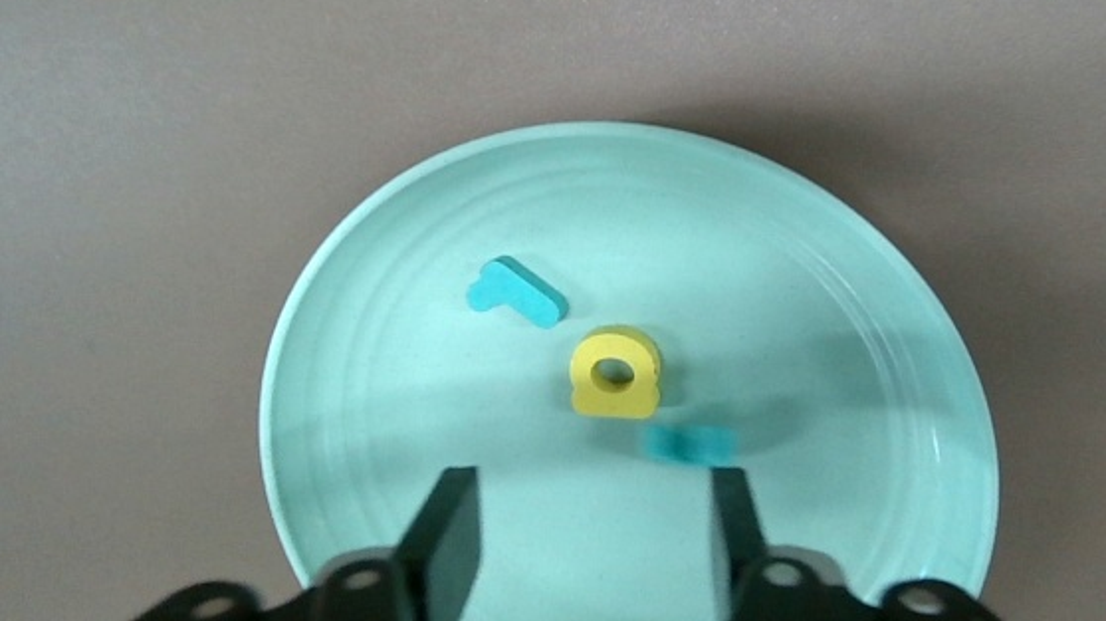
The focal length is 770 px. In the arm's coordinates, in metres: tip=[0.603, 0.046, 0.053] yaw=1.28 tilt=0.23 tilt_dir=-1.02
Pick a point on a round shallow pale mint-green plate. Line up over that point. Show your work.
Round shallow pale mint-green plate: at (803, 338)
Going straight down, the gripper lands at: (628, 400)
Error right in the picture ≈ 0.046 m
Error up in the picture ≈ 0.018 m
Picture right, in the arm's axes = (cos(yaw), sin(yaw)) = (cos(1.28), sin(1.28)) = (0.287, 0.958)
Picture up, in the arm's axes = (-sin(yaw), cos(yaw)) = (-0.958, 0.287)
Move = error right · picture right + error up · picture up = 0.046 · (0.287, 0.958) + 0.018 · (-0.958, 0.287) = (-0.004, 0.049) m
New position = tip + move = (0.603, 0.046) + (-0.004, 0.049) = (0.599, 0.095) m
Distance to move = √((-0.004)² + 0.049²) = 0.049 m
Lined up to begin with (within 0.02 m)? 0.049 ≥ 0.02, so no
